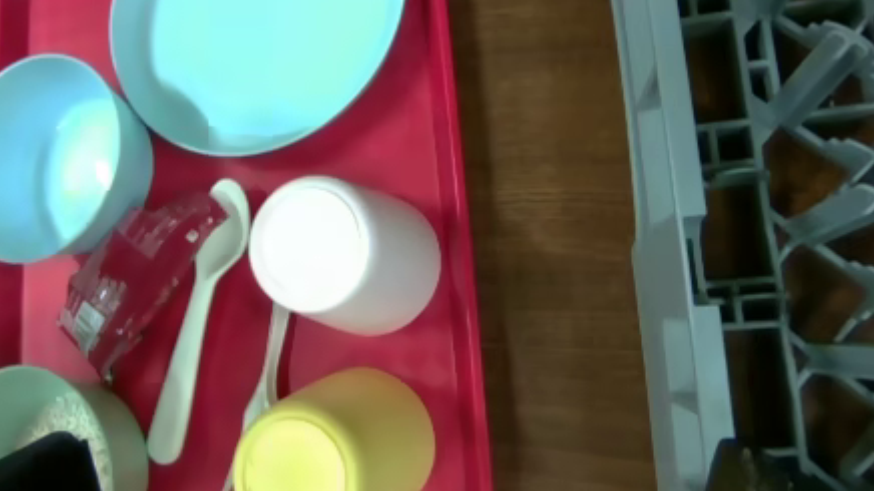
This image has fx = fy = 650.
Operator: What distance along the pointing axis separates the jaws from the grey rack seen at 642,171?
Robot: The grey rack seen at 642,171 is 190 millimetres ahead.
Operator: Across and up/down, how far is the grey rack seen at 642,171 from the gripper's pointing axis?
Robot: The gripper should go 104 millimetres to the right and 21 millimetres down.
